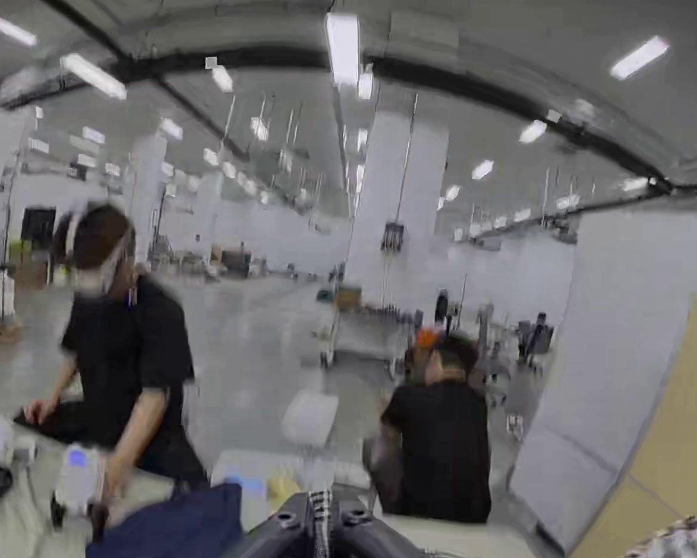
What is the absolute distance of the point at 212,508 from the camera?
62.1 cm

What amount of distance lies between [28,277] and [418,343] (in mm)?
7310

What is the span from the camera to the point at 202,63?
11.822 ft

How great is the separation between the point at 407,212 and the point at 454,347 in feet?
10.18

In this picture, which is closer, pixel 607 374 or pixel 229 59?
pixel 607 374

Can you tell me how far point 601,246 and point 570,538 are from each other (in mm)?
1512

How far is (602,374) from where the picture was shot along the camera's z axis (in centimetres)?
132.2

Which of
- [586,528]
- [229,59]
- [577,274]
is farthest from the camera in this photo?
[229,59]

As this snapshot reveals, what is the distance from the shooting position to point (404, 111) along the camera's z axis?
4.23m

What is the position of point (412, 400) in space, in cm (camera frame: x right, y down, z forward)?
(24.5, 44.7, 118.9)

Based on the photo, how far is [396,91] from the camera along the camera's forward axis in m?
4.21

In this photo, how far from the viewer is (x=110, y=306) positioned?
2.734 feet

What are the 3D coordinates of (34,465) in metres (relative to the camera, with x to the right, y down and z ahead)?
(-0.893, 0.477, 0.556)

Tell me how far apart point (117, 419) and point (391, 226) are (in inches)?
142.49

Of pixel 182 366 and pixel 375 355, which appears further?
pixel 375 355

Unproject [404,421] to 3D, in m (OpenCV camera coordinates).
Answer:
(0.222, 0.527, 1.175)

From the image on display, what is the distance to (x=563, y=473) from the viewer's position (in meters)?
1.33

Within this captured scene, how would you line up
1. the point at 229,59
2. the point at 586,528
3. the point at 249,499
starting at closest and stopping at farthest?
the point at 249,499 < the point at 586,528 < the point at 229,59

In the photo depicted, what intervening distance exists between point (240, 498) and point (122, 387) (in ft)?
1.68

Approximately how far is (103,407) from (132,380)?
158 millimetres

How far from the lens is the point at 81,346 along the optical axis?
2.734ft

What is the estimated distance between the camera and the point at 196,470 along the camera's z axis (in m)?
0.83

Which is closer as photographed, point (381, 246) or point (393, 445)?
point (393, 445)
